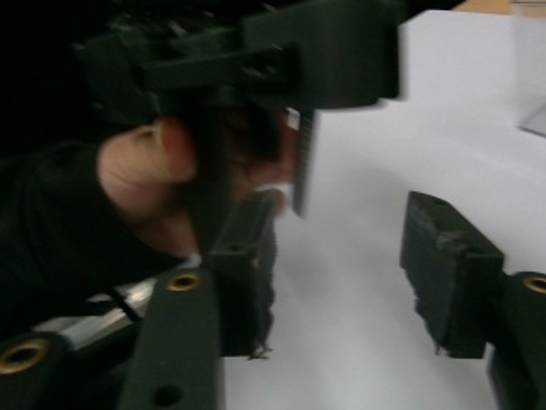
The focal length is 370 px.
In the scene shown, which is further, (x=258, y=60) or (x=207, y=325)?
(x=258, y=60)

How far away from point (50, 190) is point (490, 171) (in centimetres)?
28.4

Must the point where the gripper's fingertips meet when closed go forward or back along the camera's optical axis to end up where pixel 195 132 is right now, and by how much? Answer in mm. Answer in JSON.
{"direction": "forward", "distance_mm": 36}

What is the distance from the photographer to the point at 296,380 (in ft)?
0.723

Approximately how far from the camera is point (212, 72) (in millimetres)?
103

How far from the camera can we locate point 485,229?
0.233 metres

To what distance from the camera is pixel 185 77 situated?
108 millimetres

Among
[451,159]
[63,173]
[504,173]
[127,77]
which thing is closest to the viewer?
[127,77]

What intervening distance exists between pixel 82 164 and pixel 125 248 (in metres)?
0.048

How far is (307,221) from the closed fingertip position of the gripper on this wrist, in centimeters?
20.6

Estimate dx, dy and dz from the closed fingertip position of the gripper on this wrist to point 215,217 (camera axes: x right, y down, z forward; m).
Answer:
(-0.043, -0.001, 0.057)

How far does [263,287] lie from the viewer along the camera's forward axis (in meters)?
0.081

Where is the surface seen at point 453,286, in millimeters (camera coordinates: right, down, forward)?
(36, 16, 71)

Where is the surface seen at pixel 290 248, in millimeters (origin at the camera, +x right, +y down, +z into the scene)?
(15, 35, 303)

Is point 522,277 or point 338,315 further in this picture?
point 338,315

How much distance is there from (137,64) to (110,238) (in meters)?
0.109

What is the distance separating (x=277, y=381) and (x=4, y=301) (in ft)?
0.537

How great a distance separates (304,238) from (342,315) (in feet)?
0.270

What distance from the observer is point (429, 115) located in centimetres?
34.9

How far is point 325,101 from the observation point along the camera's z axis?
0.270 ft

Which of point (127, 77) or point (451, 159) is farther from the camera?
point (451, 159)

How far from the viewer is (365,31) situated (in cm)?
7.4

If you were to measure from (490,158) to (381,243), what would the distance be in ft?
0.367

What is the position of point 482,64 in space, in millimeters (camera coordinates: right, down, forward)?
(221, -149, 373)

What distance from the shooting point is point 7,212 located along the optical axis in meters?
0.203

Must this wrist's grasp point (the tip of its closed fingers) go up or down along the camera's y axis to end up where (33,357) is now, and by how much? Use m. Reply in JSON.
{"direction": "down", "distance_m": 0.017}

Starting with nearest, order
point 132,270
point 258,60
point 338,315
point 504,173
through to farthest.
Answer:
point 258,60 < point 132,270 < point 338,315 < point 504,173
